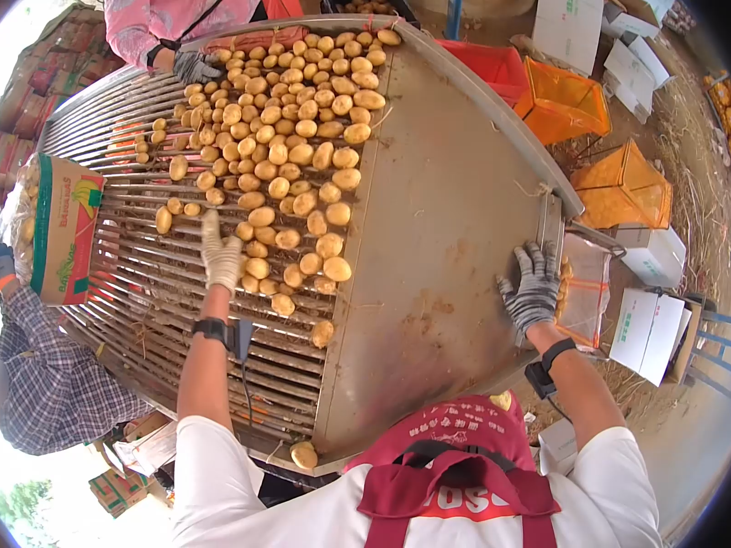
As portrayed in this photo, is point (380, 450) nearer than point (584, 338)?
Yes

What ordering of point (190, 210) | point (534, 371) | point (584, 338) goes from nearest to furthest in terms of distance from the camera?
point (534, 371)
point (190, 210)
point (584, 338)

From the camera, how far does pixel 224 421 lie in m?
0.31

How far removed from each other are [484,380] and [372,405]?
226 millimetres

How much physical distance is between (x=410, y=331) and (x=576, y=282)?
0.60 meters

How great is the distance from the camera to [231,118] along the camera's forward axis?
0.44 m

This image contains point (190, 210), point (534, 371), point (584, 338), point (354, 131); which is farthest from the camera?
point (584, 338)

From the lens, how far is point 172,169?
479 mm

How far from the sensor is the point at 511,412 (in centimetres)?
44.5

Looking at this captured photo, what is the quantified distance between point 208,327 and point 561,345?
20.92 inches

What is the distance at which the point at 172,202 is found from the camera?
48.7 cm

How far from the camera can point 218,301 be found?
1.353 ft

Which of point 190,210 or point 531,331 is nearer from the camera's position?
point 531,331

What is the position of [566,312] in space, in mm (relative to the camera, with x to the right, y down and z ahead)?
(635, 123, 711)

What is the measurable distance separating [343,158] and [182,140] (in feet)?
1.31

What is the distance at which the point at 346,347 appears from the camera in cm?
49.8

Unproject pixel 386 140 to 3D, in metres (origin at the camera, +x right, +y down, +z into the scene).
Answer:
(0.041, -0.247, 0.477)

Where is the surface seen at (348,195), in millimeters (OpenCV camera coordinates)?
(-29, -139, 483)

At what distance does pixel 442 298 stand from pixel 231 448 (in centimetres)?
41.2

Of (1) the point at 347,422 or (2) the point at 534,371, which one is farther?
(1) the point at 347,422

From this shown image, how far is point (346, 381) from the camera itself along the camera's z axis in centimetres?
50.0

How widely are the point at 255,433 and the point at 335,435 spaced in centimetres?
19.4

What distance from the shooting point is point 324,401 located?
50.9cm
